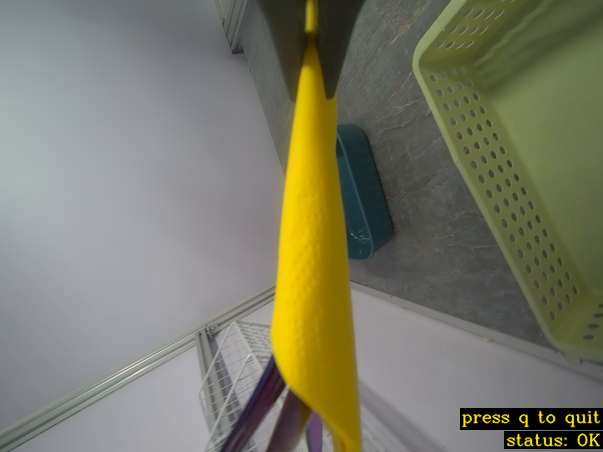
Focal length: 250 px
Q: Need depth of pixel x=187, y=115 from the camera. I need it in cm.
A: 77
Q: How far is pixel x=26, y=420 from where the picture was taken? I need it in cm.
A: 63
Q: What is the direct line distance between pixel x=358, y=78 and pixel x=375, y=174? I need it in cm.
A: 15
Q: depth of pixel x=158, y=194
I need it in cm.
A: 75
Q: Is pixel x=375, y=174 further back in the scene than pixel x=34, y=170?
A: no
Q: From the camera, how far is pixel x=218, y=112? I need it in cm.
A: 81
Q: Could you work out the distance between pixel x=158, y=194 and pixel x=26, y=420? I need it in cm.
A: 57
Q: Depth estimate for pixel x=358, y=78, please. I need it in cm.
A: 42
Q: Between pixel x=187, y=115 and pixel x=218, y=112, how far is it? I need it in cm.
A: 9
